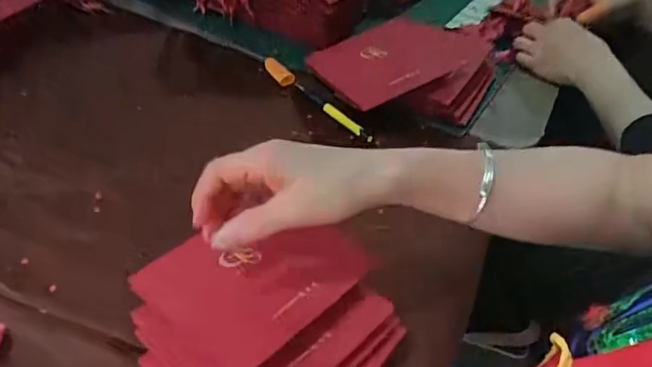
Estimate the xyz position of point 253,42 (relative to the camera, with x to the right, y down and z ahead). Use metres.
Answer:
(-0.105, -0.203, 0.787)

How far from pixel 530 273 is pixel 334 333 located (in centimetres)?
19.2

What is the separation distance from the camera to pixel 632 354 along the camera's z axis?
217mm

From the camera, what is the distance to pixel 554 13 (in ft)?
2.579

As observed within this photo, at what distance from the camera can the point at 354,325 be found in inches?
15.23

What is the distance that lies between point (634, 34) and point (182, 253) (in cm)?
66.8

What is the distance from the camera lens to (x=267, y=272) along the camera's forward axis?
412 mm

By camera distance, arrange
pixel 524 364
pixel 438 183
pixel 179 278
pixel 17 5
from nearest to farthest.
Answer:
pixel 438 183, pixel 179 278, pixel 524 364, pixel 17 5

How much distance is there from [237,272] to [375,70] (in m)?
0.413

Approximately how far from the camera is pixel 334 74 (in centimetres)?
76.1

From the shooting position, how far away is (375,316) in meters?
0.394

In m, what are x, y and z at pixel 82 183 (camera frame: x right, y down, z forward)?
(-0.233, 0.000, 0.520)

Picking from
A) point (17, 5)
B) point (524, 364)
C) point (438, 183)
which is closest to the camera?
point (438, 183)

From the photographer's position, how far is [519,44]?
76.9 centimetres

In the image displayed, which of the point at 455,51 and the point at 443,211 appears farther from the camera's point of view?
the point at 455,51

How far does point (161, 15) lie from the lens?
746mm

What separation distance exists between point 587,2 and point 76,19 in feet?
2.325

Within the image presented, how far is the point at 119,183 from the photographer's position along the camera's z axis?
1.717 ft

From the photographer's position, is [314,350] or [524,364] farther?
[524,364]

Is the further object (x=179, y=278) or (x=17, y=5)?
(x=17, y=5)

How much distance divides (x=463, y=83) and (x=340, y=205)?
35.7cm

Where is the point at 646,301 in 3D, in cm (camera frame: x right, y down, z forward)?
(14.0, 5.1, 23.7)

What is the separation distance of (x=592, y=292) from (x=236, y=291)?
0.985 feet
